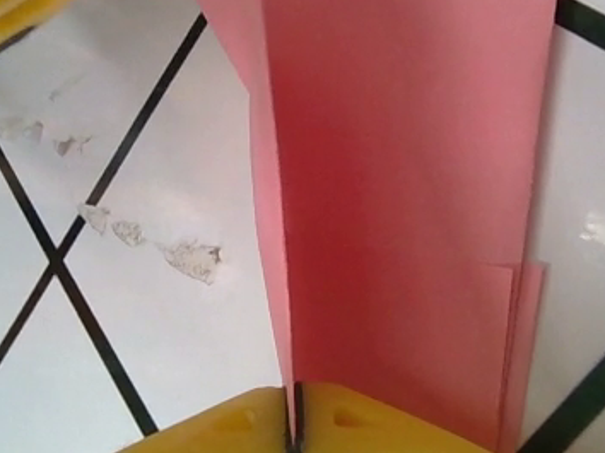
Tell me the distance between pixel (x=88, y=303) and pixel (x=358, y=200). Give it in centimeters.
~7.2 centimeters
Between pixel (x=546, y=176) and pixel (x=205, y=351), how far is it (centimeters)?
~6.7 centimeters
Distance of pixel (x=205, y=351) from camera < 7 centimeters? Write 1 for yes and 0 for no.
0
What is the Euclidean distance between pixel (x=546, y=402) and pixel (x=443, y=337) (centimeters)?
~1.5 centimeters
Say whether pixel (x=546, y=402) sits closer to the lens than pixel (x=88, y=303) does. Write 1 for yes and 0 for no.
1
